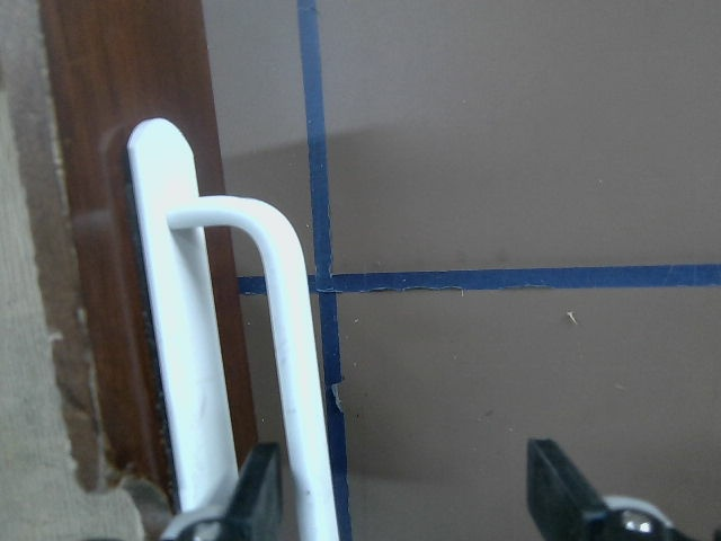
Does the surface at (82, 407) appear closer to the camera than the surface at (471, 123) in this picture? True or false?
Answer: true
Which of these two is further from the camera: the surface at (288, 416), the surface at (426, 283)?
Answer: the surface at (426, 283)
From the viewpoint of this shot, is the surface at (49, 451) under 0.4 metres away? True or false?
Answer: true
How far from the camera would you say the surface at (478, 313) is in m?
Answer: 0.259 metres
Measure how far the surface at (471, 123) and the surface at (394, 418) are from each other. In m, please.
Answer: 0.155 metres
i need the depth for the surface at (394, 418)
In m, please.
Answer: 0.276 metres
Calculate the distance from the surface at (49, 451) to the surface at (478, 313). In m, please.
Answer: 0.190 metres
